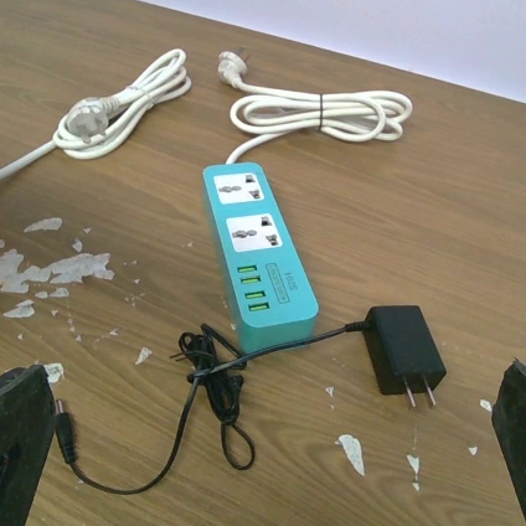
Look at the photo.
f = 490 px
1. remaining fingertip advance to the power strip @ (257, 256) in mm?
Around 213 mm.
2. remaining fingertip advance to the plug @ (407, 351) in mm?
Around 154 mm.
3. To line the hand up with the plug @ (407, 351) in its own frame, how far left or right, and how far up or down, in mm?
Right 79 mm, down 119 mm.
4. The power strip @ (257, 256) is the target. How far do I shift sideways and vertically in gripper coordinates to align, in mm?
Left 11 mm, down 88 mm.
